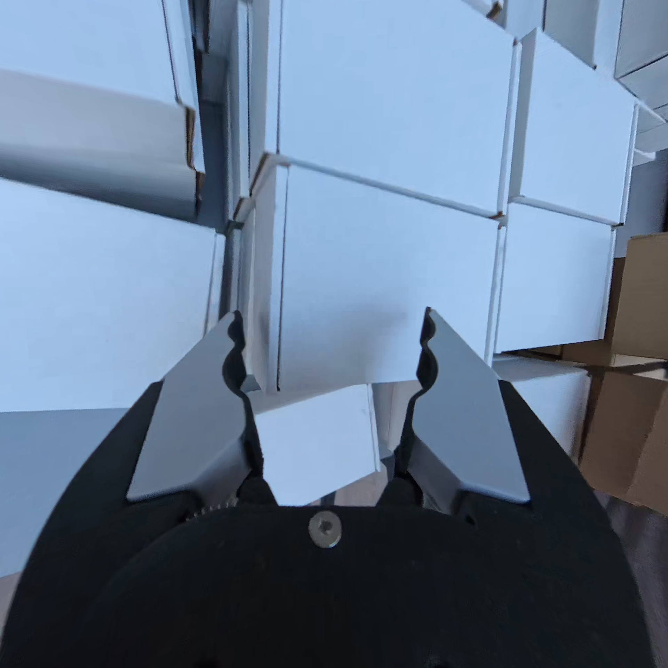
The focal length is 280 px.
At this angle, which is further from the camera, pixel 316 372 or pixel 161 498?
pixel 316 372

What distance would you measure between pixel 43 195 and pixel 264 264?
0.337 ft

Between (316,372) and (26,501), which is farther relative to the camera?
(26,501)

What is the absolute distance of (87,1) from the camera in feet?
0.30

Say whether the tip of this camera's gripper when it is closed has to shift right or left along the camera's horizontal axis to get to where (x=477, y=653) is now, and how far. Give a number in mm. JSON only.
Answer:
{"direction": "right", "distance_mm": 20}

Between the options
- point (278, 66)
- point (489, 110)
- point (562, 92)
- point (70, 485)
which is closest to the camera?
point (70, 485)

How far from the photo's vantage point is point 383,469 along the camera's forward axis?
13.17 inches

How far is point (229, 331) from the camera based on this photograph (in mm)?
114

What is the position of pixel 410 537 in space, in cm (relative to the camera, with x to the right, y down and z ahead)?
(1.3, 3.5, 4.9)

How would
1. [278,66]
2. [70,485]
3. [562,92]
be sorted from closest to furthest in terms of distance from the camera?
[70,485] < [278,66] < [562,92]

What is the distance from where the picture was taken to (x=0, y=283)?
0.12 meters

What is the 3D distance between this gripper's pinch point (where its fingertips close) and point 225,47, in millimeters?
194

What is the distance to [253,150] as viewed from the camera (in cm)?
14.5

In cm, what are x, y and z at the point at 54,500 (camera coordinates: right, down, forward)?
(-22.0, 13.0, 22.0)

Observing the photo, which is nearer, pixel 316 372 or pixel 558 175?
pixel 316 372

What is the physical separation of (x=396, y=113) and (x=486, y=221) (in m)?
0.09

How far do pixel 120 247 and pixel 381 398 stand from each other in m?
0.26

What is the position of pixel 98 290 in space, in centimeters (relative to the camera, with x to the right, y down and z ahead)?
(-11.8, -2.2, 14.0)

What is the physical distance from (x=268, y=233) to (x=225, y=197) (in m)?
0.16

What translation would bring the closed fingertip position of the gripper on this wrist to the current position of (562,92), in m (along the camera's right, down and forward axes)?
(0.162, -0.156, 0.045)

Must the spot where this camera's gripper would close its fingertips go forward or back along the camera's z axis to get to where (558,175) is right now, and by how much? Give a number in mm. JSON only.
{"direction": "forward", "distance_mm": 54}

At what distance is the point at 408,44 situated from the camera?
0.470 feet

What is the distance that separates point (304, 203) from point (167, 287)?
0.09 metres

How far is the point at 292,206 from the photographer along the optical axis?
12.7 cm

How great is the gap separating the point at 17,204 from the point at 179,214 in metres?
0.11

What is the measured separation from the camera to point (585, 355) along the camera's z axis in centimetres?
28.2

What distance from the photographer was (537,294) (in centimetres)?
21.4
